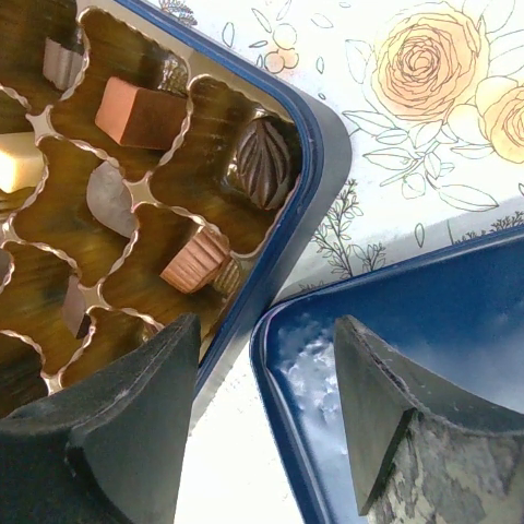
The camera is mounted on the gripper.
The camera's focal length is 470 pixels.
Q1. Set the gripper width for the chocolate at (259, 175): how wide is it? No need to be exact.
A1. Roughly 2 cm.

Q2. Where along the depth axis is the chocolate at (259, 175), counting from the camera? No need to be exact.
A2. Its depth is about 17 cm.

